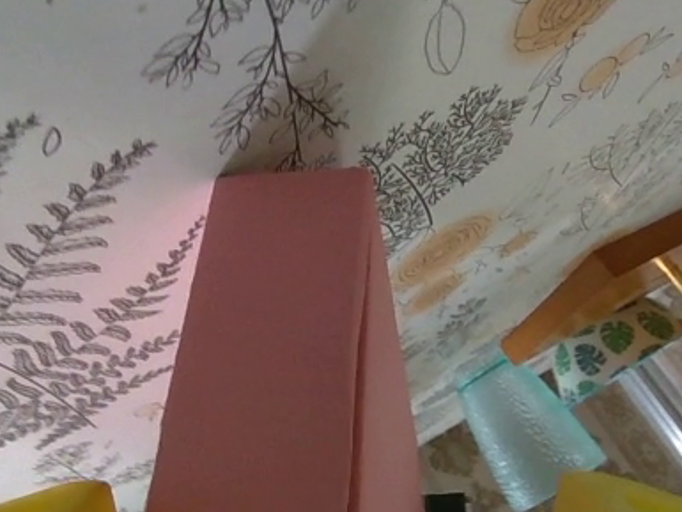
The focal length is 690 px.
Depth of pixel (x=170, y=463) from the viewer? ~94 mm
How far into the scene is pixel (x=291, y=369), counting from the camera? ~100 mm
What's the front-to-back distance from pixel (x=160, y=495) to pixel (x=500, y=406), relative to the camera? ~412 mm
